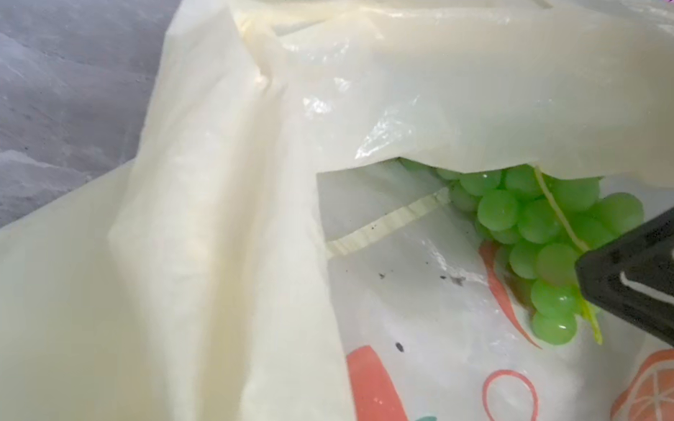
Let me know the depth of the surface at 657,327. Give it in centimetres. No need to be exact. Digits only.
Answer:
16
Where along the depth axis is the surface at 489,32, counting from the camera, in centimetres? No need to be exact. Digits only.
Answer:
15
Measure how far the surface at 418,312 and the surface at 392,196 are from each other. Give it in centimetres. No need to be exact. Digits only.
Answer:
6
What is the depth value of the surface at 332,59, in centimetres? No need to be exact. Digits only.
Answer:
14
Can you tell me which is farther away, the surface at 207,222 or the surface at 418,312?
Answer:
surface at 418,312
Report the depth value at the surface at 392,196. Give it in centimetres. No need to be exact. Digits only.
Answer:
25
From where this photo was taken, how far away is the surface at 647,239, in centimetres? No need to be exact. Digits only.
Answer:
16
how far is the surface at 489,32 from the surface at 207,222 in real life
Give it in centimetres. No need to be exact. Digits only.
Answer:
11
